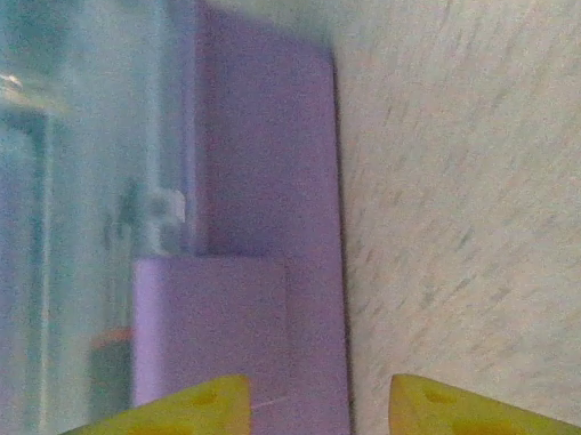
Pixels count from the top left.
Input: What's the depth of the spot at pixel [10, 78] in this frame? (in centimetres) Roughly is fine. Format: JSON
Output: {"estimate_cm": 16}
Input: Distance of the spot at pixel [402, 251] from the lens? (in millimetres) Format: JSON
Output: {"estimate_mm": 161}
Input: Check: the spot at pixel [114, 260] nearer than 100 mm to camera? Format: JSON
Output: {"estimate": false}
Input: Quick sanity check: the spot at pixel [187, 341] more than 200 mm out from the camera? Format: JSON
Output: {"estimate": false}
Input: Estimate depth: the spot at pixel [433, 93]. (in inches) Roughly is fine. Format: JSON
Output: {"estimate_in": 6}
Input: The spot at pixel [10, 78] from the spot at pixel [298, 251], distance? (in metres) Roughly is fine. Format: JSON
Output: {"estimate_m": 0.12}
